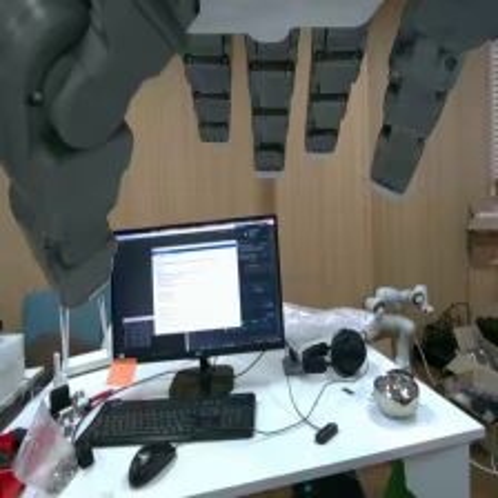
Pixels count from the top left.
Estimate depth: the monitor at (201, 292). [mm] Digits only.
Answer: 967
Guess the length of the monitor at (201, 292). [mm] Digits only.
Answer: 541
